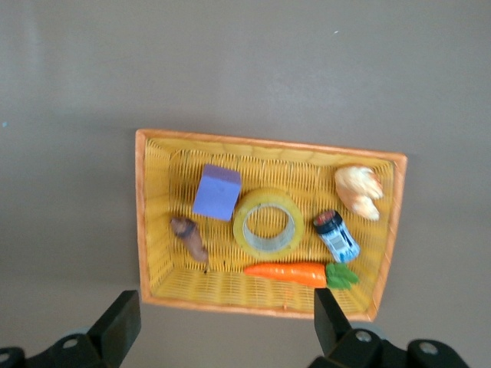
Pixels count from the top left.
After a quarter turn to the left, which edge would the yellow basket near (171, 157) be closer to, the top or bottom?
bottom
Which way should the yellow basket near (171, 157) slide to get farther from the centre of the photo, left or right?
left
